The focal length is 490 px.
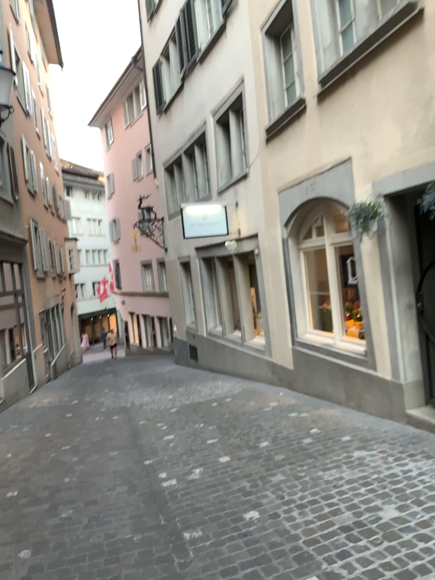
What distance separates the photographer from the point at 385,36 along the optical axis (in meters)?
4.13

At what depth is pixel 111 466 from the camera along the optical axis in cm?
450

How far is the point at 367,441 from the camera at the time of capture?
13.7 ft

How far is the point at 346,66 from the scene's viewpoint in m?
4.61

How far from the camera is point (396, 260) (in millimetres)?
4543

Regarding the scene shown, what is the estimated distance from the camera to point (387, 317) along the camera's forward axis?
15.0 feet

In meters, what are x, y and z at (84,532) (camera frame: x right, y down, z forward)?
(-0.90, 1.64, 3.27)

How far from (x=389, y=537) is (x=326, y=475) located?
936 millimetres

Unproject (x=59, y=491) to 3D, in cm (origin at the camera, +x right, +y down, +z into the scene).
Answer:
(-131, 168, 402)

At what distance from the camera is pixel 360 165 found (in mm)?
4660

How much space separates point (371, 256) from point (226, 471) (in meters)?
2.39

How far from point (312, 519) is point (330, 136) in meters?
3.57

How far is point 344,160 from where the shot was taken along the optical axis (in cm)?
485

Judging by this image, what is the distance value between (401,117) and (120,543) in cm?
385

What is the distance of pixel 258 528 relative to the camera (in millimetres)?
3014

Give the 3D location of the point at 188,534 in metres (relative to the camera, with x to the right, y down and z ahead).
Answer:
(-0.19, 1.56, 3.08)
